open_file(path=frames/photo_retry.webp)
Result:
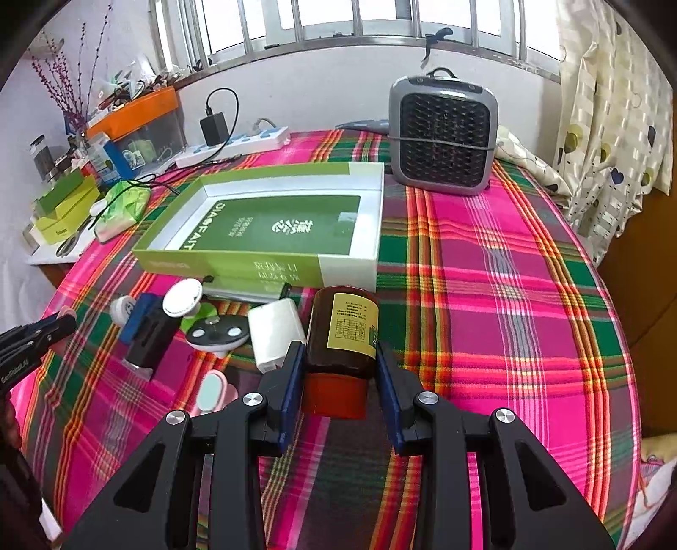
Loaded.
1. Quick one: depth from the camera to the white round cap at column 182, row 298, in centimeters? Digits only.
15.8
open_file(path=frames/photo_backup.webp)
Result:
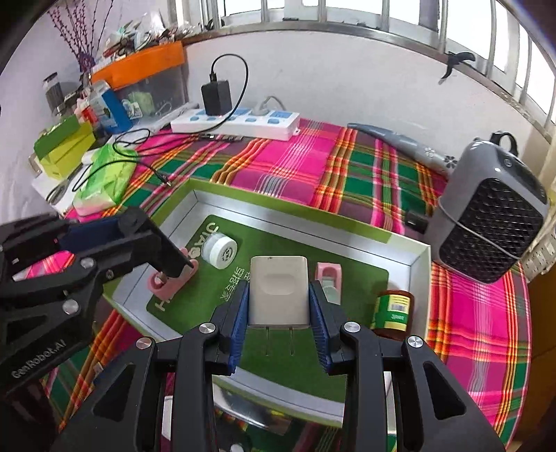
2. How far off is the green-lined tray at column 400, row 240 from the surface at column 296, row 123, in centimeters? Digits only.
27.1
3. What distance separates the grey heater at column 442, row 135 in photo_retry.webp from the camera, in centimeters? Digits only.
21.4
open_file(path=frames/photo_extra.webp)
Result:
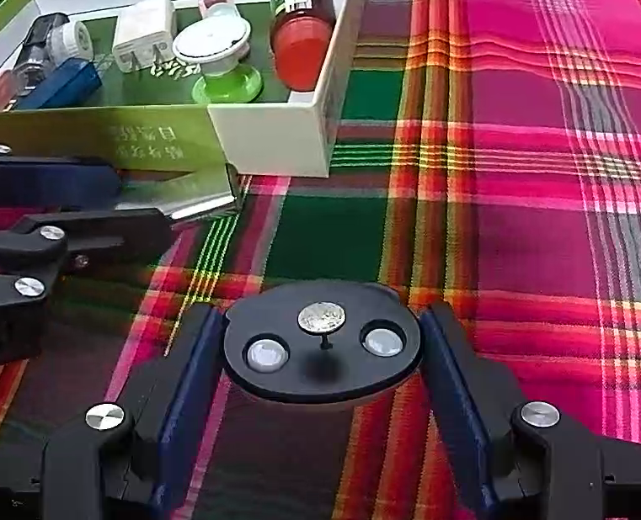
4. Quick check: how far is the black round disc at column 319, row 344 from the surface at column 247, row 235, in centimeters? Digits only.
7.5
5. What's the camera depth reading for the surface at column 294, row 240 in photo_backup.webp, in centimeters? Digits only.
19.3
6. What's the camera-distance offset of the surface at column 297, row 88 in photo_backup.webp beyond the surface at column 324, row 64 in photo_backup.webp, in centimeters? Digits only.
6.9
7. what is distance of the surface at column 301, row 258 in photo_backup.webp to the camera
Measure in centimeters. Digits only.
11.9
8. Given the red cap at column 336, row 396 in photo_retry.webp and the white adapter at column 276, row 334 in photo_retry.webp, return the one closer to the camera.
red cap
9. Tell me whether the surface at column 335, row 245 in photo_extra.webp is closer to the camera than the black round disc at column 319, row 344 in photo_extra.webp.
no
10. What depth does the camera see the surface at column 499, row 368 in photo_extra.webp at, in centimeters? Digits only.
9.5
